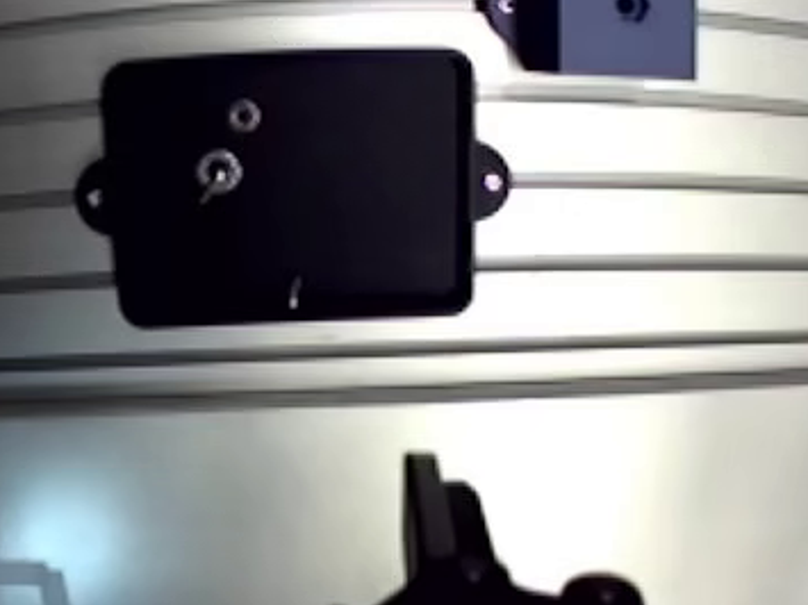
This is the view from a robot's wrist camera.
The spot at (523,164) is zero centimetres above the work surface.
